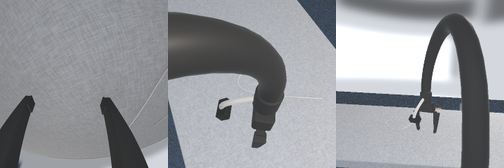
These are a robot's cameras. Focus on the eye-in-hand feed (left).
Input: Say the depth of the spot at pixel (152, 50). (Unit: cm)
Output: about 8.2cm
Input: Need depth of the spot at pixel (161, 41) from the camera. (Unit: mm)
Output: about 75mm
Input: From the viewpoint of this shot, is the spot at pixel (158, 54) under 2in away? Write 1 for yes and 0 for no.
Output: 0
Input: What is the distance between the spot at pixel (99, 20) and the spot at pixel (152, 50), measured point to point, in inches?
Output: about 2.7in
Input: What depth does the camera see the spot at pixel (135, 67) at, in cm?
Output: about 9.6cm
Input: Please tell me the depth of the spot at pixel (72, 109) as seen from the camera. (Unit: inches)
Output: about 5.4in
